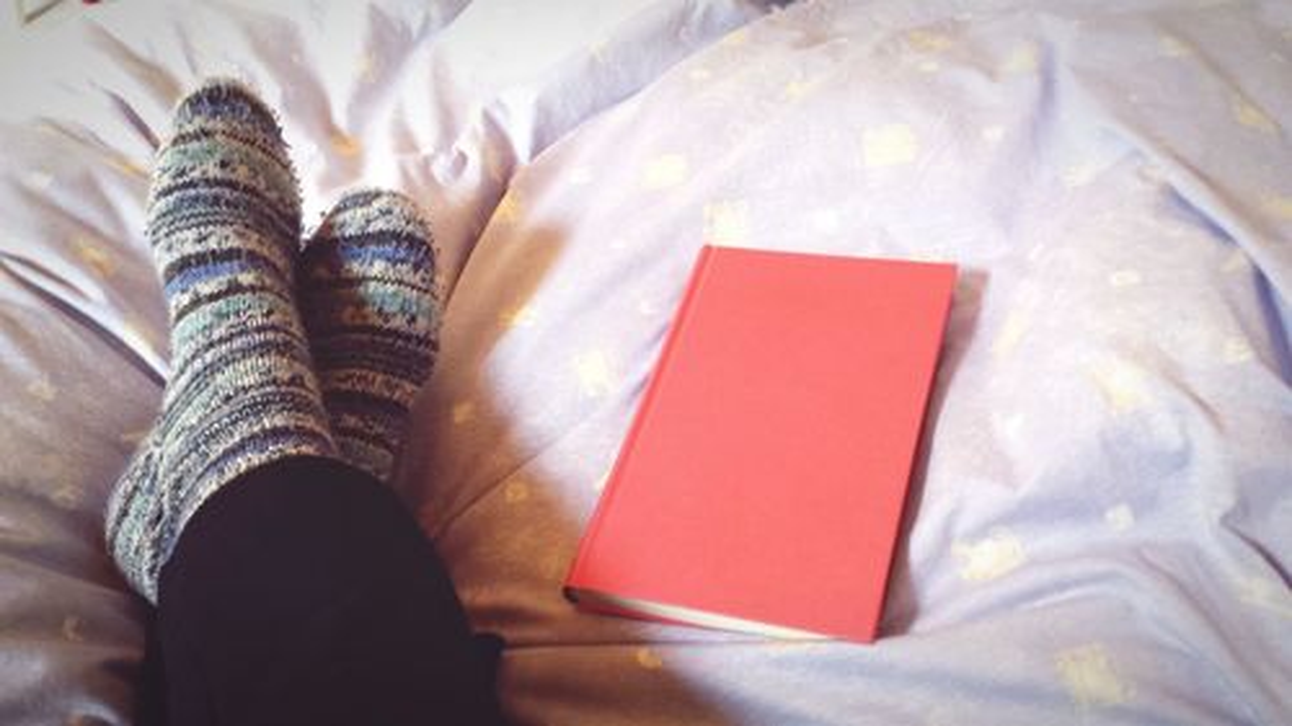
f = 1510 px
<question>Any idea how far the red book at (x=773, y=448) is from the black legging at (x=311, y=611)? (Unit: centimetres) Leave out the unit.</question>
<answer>20.7</answer>
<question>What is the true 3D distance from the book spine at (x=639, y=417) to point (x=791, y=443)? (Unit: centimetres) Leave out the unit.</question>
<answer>7.1</answer>
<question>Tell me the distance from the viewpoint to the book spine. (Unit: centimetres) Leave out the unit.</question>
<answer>67.4</answer>
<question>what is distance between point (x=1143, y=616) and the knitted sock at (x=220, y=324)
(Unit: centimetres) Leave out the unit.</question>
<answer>42.7</answer>
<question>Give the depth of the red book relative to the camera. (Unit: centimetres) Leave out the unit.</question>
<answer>64.9</answer>
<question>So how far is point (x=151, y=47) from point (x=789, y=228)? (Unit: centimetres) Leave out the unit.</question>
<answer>42.8</answer>
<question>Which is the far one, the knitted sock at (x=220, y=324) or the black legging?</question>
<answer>knitted sock</answer>
